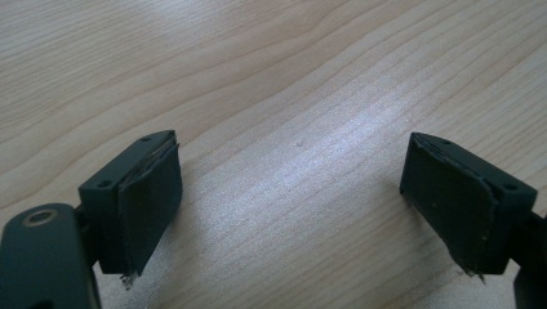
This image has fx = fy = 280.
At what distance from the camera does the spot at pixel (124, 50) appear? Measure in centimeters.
Approx. 12.8 cm
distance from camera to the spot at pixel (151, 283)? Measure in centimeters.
Approx. 9.0 cm
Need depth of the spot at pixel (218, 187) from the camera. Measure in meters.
Approx. 0.103 m
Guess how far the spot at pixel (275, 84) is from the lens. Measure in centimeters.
Approx. 12.2 cm
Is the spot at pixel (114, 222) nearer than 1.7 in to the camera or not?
No
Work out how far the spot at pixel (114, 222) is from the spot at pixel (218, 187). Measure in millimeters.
Approx. 44 mm
